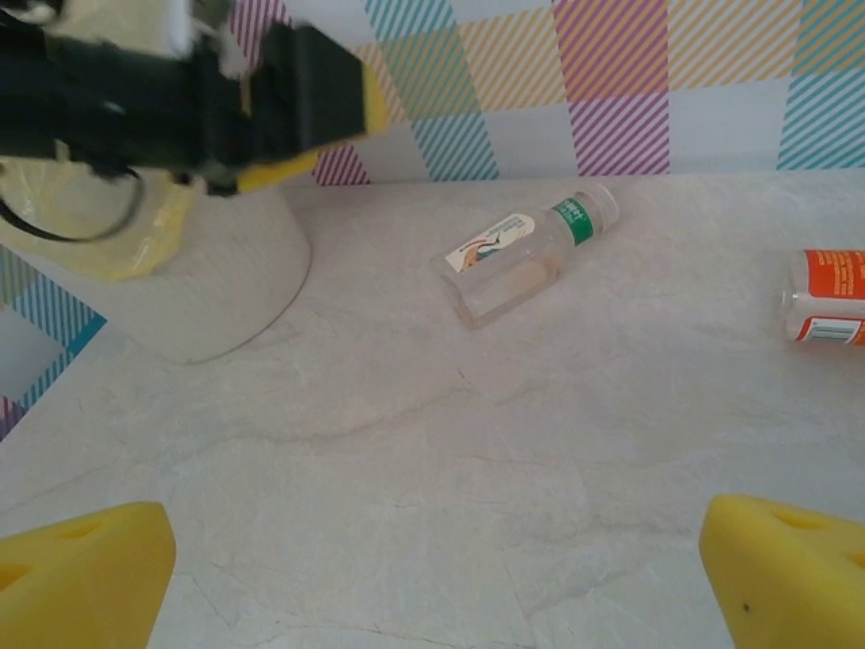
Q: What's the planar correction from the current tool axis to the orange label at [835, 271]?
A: 9.4 inches right and 1.4 inches down
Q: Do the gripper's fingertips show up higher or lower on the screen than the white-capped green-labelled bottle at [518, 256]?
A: lower
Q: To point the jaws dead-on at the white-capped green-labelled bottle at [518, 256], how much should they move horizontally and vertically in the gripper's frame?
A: 2.8 inches right and 2.7 inches down
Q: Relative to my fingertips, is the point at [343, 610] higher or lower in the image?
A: lower
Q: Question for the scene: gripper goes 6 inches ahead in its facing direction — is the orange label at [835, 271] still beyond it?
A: yes
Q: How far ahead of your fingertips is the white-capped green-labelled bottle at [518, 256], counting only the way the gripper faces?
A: 13.6 inches
